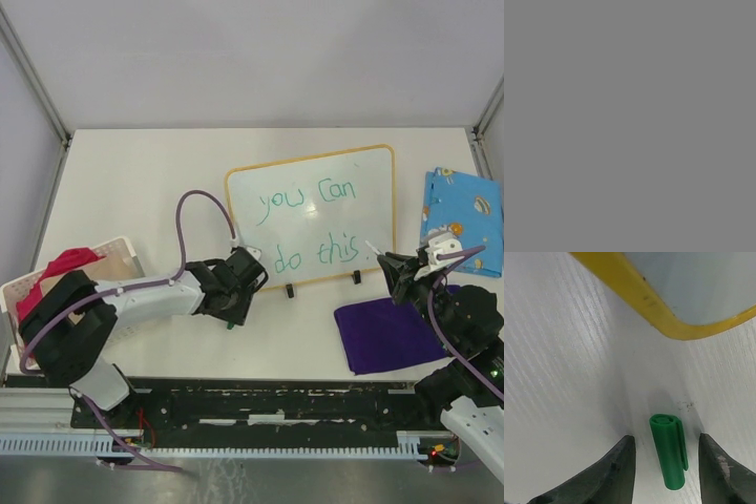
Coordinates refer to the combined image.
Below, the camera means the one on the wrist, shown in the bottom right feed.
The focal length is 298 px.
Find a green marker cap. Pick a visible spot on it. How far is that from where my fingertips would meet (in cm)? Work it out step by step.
Where the fingertips would meet: at (665, 440), depth ≈ 14.9 cm
Green marker cap: at (670, 460), depth ≈ 14.4 cm
Ahead = object depth − fingertip depth = 14.4 − 14.9 = -0.5 cm
Right of the fingertips ≈ 0.3 cm
Down from the fingertips ≈ 0.9 cm
Distance = √(ahead² + right² + down²) = √((-0.5)² + 0.3² + 0.9²) = 1.1 cm
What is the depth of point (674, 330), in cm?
8.1
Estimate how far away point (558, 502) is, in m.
0.070
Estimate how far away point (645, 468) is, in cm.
15.8
